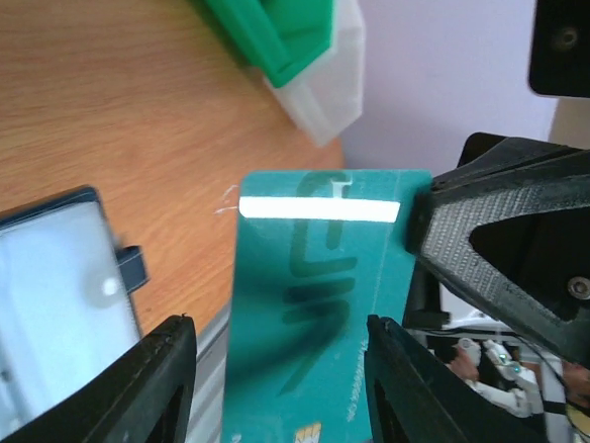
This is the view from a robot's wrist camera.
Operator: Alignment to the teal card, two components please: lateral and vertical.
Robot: right: 1.2 cm and up: 0.8 cm
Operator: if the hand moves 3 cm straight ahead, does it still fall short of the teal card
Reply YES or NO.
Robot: NO
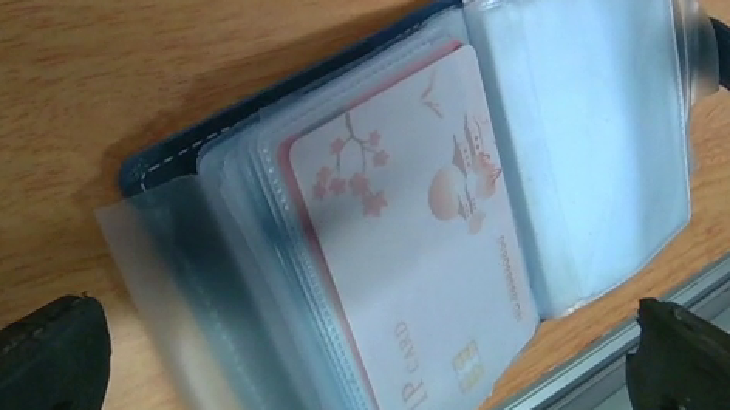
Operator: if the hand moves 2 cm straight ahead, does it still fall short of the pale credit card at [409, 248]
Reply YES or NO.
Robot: YES
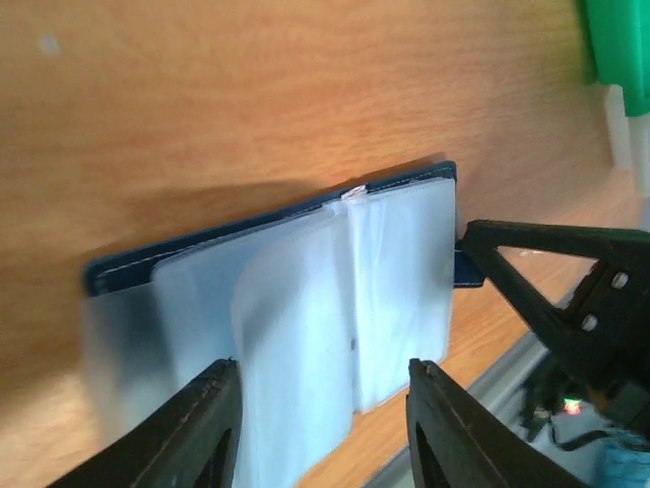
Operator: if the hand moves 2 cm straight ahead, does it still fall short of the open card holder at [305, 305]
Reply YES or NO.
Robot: YES
